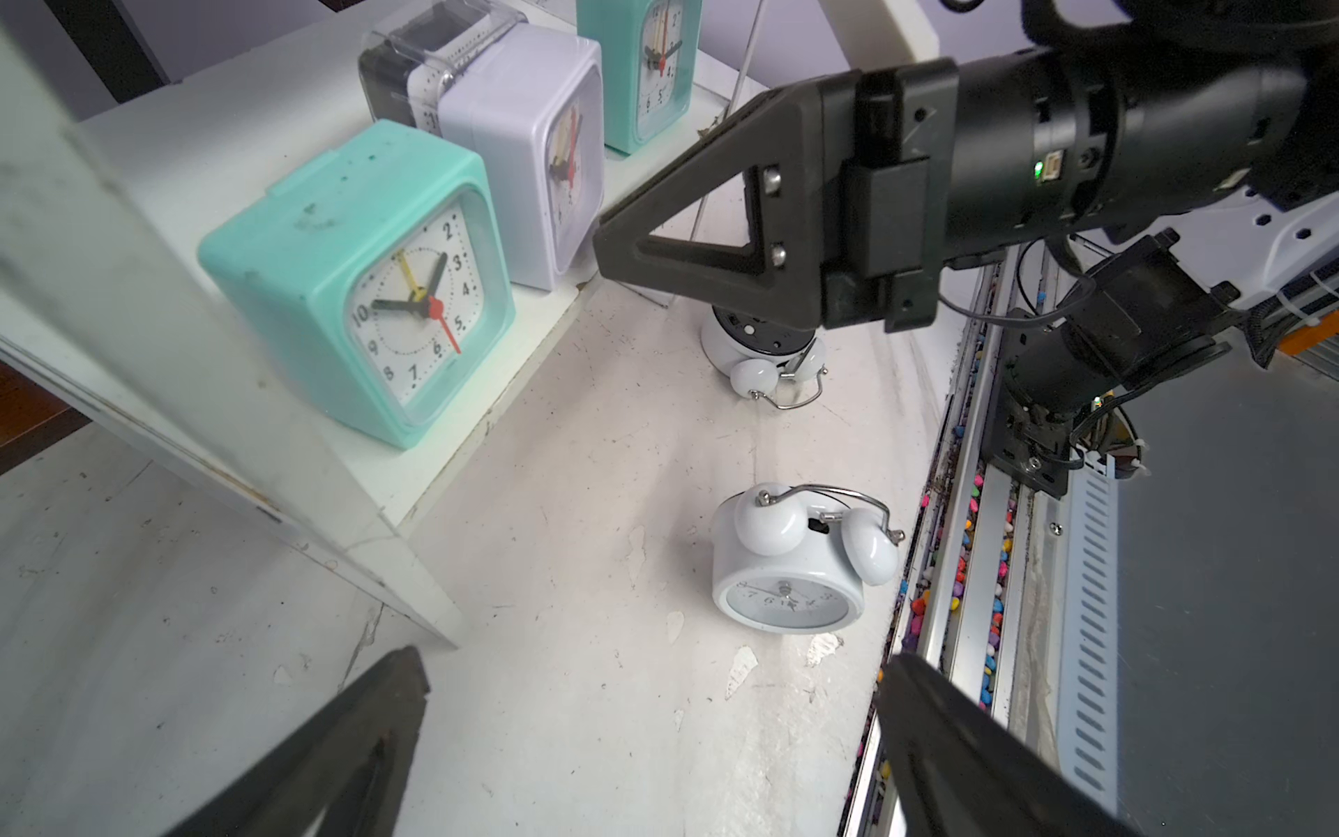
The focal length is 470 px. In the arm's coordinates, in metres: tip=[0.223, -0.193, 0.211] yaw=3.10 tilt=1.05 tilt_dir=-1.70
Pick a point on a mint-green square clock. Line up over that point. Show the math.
Mint-green square clock: pixel (360, 266)
Where the gripper would land: (602, 717)
Offset right in the picture ≈ -0.069 m
Offset up in the picture ≈ 0.070 m
Picture right, in the arm's axes = (cos(yaw), sin(yaw)) = (cos(3.10), sin(3.10)) = (-0.999, 0.042)
Picture up, in the arm's axes = (-sin(yaw), cos(yaw)) = (-0.042, -0.999)
Move = offset right × picture right + offset up × picture up = -0.069 × (-0.999, 0.042) + 0.070 × (-0.042, -0.999) = (0.066, -0.073) m
New position = tip + move = (0.223, -0.193) + (0.066, -0.073) = (0.289, -0.266) m
Distance to move = √(0.066² + (-0.073)²) = 0.098 m
Lined up before the move (within 0.02 m)? 0.098 ≥ 0.02, so no
